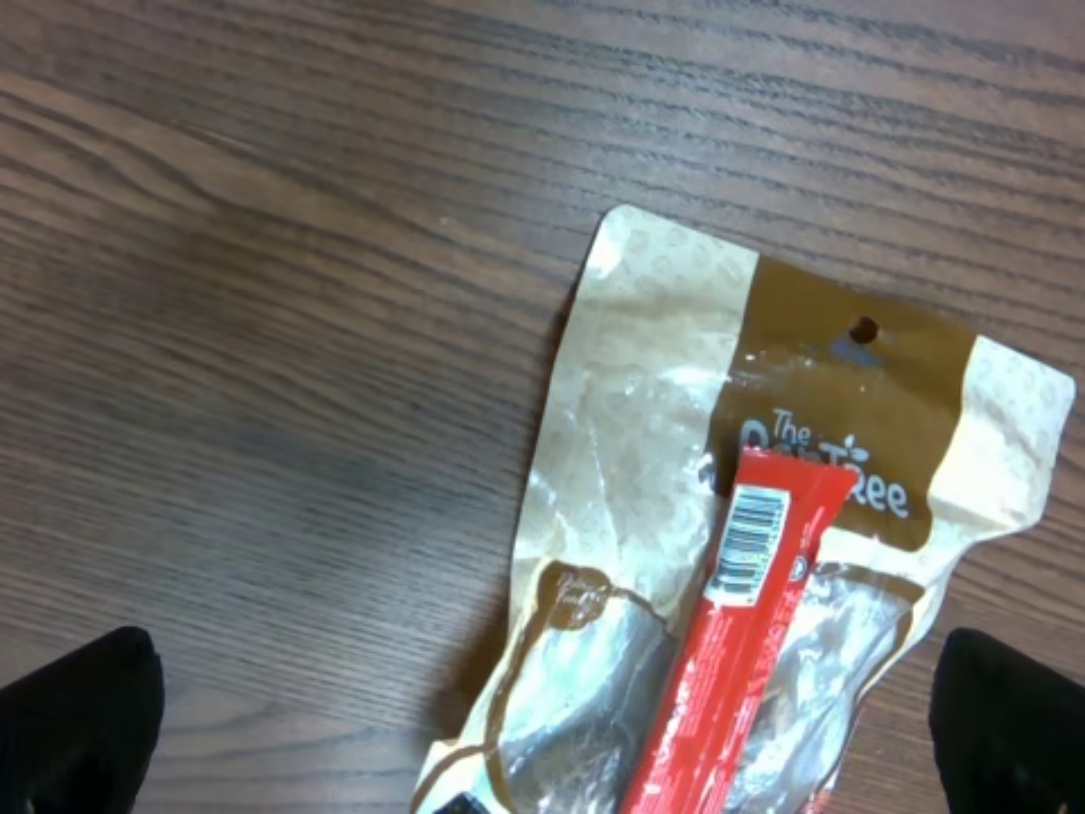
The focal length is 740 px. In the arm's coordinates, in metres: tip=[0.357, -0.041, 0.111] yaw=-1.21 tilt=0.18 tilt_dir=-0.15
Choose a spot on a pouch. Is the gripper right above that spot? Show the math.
Pouch: at (803, 453)
Spot straight below the gripper: (497, 402)
Error right in the image ≈ 0.082 m
Error up in the image ≈ -0.009 m
Image right, in the arm's axes = (cos(yaw), sin(yaw)) = (cos(-1.21), sin(-1.21)) = (0.353, -0.936)
Image up, in the arm's axes = (-sin(yaw), cos(yaw)) = (0.936, 0.353)
Move = error right × image right + error up × image up = 0.082 × (0.353, -0.936) + (-0.009) × (0.936, 0.353) = (0.021, -0.080) m
Target = tip + move = (0.357, -0.041) + (0.021, -0.080) = (0.378, -0.121) m
Length of the move = √(0.021² + (-0.080)²) = 0.083 m
Lined up (within 0.02 m)? 0.083 ≥ 0.02, so no
